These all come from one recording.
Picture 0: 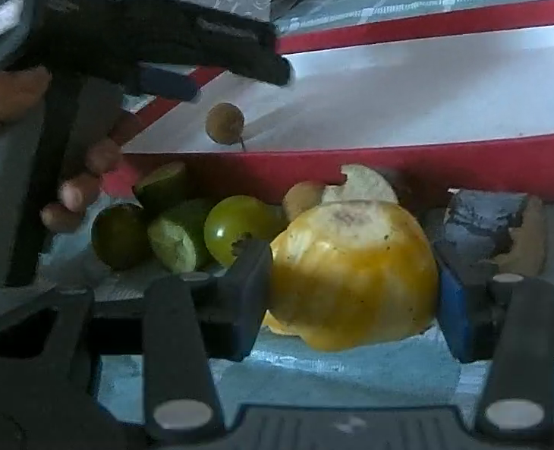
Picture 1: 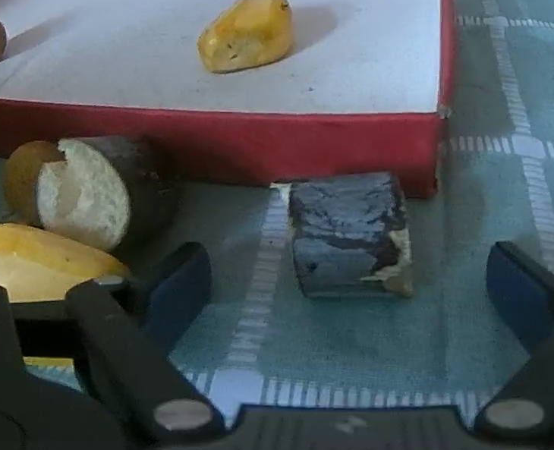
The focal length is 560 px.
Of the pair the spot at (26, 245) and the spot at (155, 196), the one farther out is the spot at (155, 196).
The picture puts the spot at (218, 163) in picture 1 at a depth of 19 cm.
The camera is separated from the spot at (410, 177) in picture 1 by 18 cm.
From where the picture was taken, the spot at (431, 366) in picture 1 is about 14 cm away.
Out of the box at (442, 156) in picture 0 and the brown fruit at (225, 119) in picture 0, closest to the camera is the box.
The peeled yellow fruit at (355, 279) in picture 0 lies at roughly 12 cm from the camera.
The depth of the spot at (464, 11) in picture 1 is 28 cm.
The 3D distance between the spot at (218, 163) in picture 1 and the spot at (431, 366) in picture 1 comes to 9 cm.
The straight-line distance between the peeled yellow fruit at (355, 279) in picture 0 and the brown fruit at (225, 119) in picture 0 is 26 cm.
